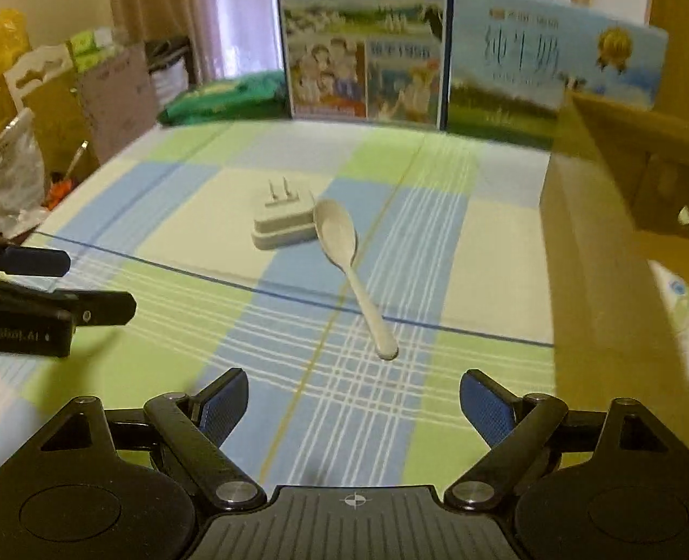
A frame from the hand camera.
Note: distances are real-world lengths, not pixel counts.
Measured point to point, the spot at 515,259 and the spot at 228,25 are 1.54 meters apart.
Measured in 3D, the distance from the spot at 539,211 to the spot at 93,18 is 2.12 meters.
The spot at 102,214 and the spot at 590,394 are 0.50 meters apart.
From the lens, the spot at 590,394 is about 0.17 meters away.
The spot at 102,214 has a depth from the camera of 0.42 meters.
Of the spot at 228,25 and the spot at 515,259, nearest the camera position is the spot at 515,259.
